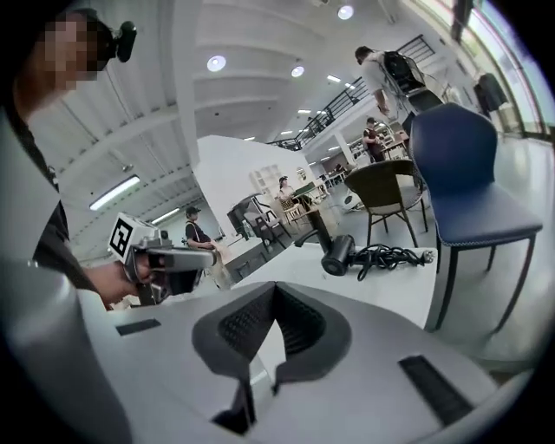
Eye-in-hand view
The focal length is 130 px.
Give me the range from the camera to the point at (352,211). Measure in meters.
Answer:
2.05 meters, roughly.
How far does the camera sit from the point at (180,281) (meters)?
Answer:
Estimated at 0.18 meters.
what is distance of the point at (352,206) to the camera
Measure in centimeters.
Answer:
The point at (352,206) sits about 193 centimeters away.
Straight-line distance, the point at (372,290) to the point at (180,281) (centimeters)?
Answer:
About 38 centimeters.
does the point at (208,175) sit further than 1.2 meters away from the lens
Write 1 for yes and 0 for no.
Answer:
1
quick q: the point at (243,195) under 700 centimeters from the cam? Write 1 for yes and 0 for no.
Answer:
1
